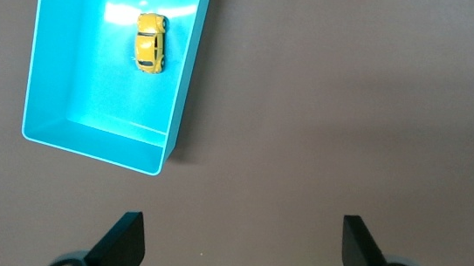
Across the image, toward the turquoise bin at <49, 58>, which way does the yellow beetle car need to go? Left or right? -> Left.
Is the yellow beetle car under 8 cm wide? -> Yes.
